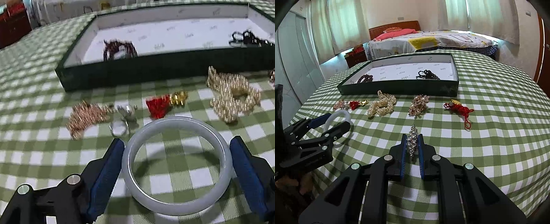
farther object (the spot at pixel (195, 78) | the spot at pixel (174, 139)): the spot at pixel (195, 78)
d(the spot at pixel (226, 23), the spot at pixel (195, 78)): 20 centimeters
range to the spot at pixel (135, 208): 12 centimeters
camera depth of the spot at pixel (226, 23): 30 centimeters
